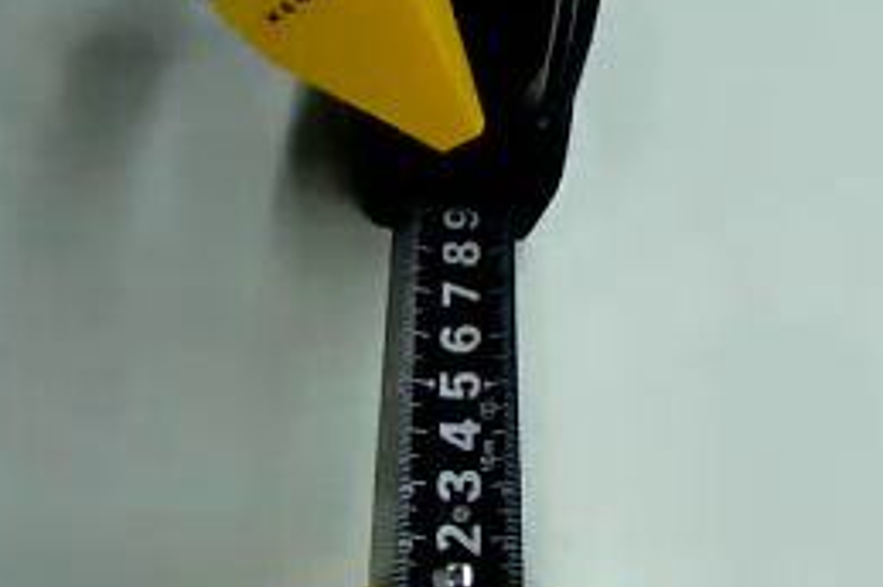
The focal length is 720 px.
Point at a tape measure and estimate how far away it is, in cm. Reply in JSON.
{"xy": [448, 540], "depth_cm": 11.8}
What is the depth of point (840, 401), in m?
0.15
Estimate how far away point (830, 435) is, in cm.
15.0
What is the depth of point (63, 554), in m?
0.12
